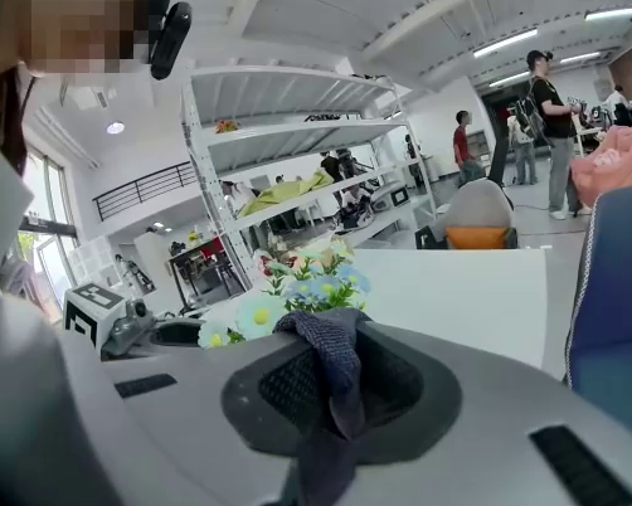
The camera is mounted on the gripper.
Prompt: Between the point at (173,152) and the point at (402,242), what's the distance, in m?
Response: Around 7.68 m.

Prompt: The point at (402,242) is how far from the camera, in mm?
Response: Around 2074 mm.

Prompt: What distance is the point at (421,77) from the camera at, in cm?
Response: Around 279 cm.

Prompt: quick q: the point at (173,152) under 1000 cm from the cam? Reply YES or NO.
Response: YES.

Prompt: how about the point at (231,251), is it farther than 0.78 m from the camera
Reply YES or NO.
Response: YES.

